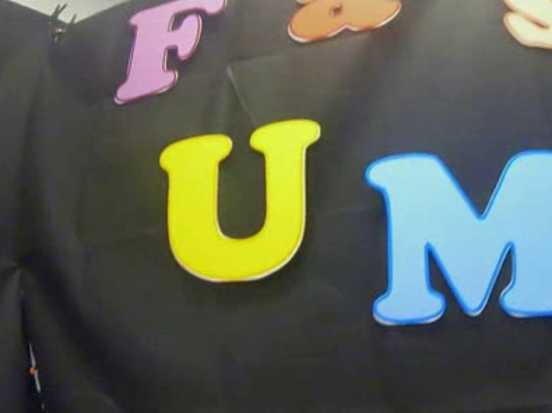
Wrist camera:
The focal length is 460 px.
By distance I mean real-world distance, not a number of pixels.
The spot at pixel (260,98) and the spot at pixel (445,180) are 15.3 inches apart.
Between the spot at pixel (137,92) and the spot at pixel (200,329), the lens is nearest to the spot at pixel (200,329).
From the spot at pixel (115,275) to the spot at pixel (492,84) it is 31.8 inches.
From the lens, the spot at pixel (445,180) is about 27.7 inches away.
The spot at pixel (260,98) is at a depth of 33.8 inches.
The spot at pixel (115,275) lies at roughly 35.0 inches from the camera.
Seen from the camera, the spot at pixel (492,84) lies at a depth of 28.1 inches.
